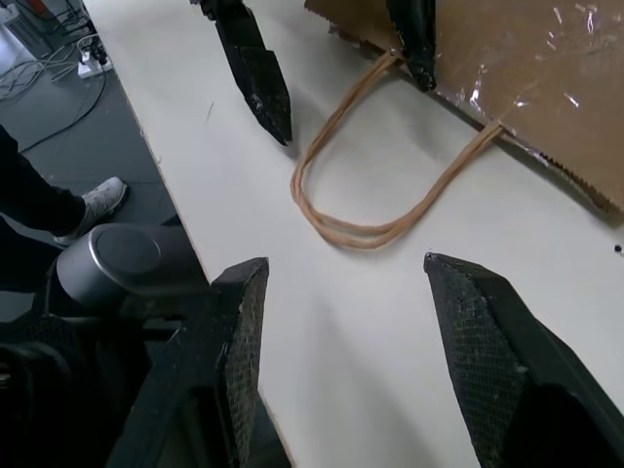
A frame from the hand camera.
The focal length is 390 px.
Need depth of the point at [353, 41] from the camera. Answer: Looks like 0.219 meters.
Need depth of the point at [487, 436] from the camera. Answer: Looks like 0.068 meters.
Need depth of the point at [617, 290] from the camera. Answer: Looks like 0.138 meters.
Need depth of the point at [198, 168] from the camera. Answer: Looks like 0.211 meters.
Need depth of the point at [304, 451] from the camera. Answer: Looks like 0.136 meters.
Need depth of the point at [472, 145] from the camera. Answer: Looks like 0.170 meters.
